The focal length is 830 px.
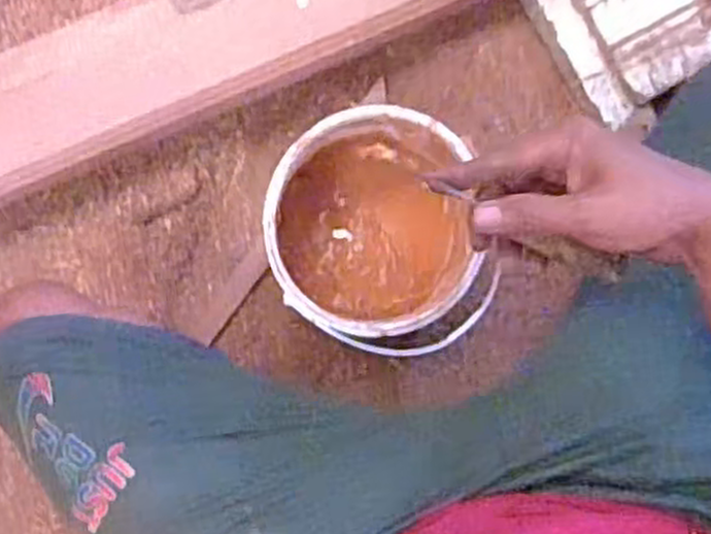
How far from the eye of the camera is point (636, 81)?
843 millimetres

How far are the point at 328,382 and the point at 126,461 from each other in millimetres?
337

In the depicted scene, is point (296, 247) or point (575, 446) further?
point (296, 247)

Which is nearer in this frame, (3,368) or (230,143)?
(3,368)

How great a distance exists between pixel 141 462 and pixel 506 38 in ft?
1.850

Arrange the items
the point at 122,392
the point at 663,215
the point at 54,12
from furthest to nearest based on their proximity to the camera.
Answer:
the point at 54,12 → the point at 122,392 → the point at 663,215

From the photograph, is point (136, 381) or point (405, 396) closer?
point (136, 381)

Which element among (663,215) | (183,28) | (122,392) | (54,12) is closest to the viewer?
(663,215)

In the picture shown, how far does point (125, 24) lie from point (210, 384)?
0.410 metres

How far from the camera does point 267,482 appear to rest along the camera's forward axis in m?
0.573

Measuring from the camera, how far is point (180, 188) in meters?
0.871

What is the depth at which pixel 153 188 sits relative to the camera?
0.870 m

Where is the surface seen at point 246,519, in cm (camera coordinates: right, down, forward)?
(-7.8, 17.9, 56.6)

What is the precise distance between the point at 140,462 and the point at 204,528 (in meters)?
0.065

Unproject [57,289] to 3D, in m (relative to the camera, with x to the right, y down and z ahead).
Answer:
(-0.238, 0.018, 0.643)

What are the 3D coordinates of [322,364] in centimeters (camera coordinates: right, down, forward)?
(-3.8, 10.5, 87.4)

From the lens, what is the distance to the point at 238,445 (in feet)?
1.882

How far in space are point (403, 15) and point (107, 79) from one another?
0.291m

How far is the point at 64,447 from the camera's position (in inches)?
22.68

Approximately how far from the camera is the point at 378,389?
868mm

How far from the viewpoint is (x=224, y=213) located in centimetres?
88.1

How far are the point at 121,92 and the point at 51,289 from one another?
0.876ft

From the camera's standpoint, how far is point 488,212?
48.2 centimetres
